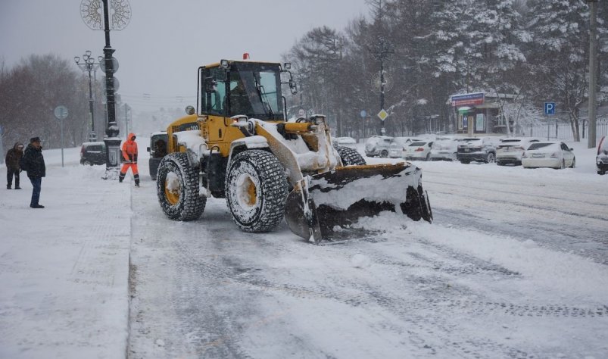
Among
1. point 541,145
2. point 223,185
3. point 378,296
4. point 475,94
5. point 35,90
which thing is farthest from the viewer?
point 35,90

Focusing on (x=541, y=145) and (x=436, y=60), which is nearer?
(x=541, y=145)

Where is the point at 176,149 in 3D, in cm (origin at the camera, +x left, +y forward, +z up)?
(252, 1050, 59)

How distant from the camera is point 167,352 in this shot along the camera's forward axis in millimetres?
3709

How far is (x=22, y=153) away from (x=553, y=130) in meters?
45.8

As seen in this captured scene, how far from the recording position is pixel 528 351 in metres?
3.61

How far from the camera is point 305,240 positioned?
23.9ft

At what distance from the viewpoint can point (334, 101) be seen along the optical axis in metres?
65.9

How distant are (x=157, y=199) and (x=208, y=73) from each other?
185 inches

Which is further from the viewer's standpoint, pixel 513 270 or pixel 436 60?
pixel 436 60

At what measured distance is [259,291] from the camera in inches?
199

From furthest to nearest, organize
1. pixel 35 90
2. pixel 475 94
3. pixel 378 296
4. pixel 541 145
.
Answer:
pixel 35 90, pixel 475 94, pixel 541 145, pixel 378 296

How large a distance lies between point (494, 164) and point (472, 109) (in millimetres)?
24641

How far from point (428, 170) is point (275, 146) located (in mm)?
14932

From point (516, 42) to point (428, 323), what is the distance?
6167cm

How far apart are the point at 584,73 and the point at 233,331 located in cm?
4295

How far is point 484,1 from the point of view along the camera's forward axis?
57.2 m

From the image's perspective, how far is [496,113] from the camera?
49.8 m

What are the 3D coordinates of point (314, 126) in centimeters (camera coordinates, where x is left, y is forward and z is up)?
(-16, 802, 81)

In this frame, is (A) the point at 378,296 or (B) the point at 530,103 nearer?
(A) the point at 378,296

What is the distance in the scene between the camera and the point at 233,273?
580 centimetres

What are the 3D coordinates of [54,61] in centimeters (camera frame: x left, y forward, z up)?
(3671, 7825, 1735)

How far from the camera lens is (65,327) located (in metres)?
3.83
